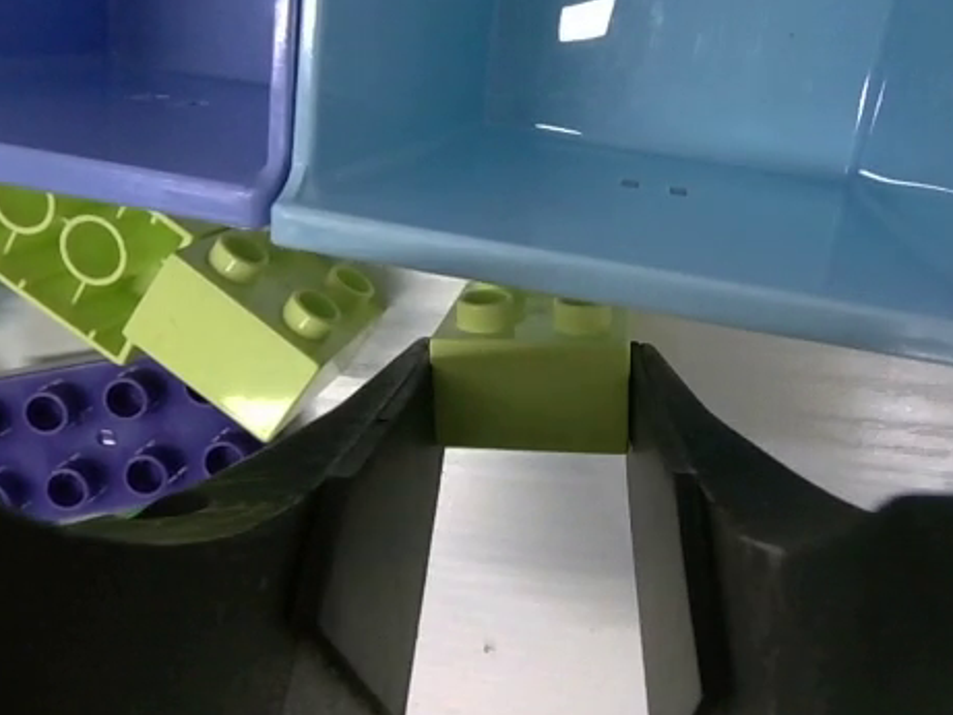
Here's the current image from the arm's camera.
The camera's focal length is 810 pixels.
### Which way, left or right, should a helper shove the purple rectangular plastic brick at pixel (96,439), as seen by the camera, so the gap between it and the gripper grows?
left

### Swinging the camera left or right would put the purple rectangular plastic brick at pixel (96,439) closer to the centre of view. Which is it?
left

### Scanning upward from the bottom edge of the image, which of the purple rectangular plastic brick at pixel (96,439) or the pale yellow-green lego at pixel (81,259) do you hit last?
the pale yellow-green lego

